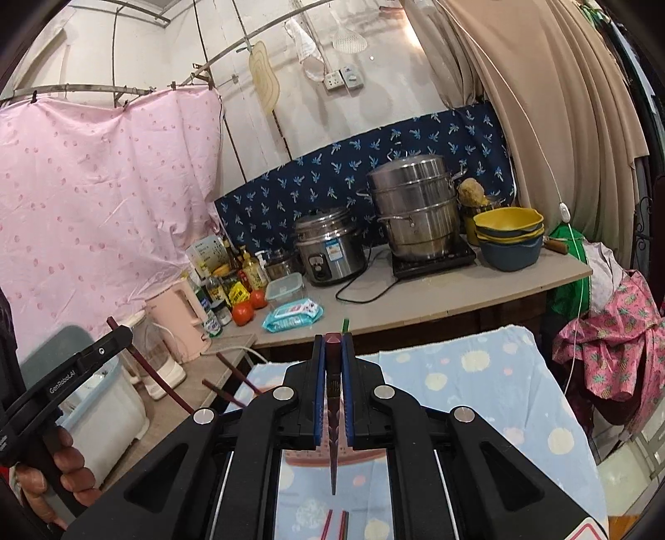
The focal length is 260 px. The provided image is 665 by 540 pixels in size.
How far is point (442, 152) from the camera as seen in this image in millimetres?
948

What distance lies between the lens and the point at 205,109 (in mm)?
1001

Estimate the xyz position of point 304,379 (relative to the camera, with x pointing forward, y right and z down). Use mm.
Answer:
(90, -11, 37)

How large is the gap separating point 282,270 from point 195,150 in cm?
76.6

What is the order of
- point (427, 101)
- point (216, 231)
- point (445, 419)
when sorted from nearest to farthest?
point (445, 419), point (427, 101), point (216, 231)

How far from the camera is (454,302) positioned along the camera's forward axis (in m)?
0.616

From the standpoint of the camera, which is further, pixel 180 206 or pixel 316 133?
pixel 316 133

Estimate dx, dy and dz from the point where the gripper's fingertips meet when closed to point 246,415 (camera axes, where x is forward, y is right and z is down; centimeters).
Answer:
(-6.3, -2.7, 0.4)

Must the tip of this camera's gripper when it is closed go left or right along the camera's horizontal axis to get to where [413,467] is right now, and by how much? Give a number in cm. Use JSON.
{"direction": "right", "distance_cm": 1.8}

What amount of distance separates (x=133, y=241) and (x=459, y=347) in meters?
1.085

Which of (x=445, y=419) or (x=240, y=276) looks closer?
(x=445, y=419)

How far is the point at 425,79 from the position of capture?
0.901m

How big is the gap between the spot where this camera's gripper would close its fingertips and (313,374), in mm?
39

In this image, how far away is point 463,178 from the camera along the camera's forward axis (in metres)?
0.913

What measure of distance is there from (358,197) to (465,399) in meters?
0.941

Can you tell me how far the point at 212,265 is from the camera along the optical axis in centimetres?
116.4

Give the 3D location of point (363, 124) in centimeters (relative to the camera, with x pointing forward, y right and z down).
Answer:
(105.8, 13.6, -73.3)

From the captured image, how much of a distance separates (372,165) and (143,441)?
1.248 meters

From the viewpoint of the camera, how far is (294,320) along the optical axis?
77.0cm

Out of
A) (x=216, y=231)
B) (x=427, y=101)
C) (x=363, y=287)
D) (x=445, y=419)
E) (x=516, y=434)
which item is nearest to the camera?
(x=445, y=419)

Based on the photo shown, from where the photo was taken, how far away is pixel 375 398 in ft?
0.244

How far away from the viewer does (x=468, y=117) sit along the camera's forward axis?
0.824 m

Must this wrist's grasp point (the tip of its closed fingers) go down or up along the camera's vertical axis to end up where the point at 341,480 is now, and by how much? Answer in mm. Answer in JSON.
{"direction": "down", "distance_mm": 272}

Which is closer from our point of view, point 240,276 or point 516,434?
point 516,434

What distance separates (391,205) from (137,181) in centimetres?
100.9

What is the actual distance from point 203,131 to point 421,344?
1.373m

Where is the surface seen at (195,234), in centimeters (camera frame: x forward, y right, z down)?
(113.2, -68.9, -22.4)
